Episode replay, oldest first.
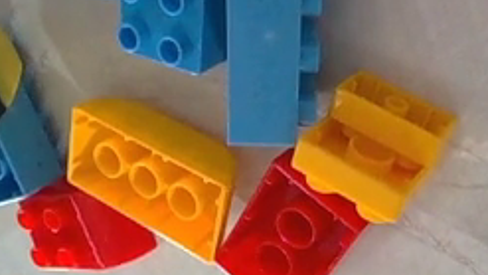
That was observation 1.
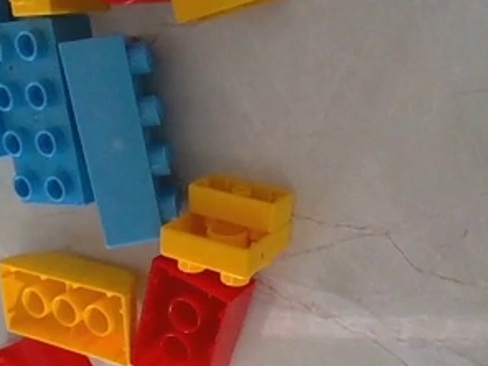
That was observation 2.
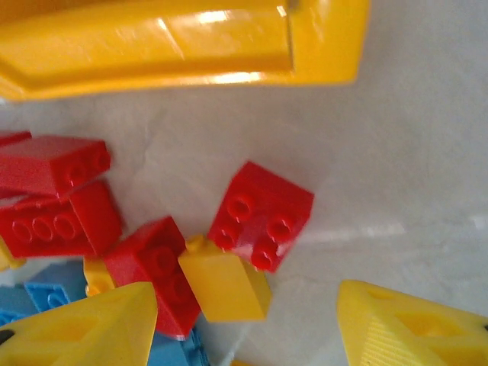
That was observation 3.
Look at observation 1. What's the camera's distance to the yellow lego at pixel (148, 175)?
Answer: Depth: 26.2 cm.
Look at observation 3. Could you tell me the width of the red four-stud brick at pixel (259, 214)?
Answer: It's about 3.0 cm across.
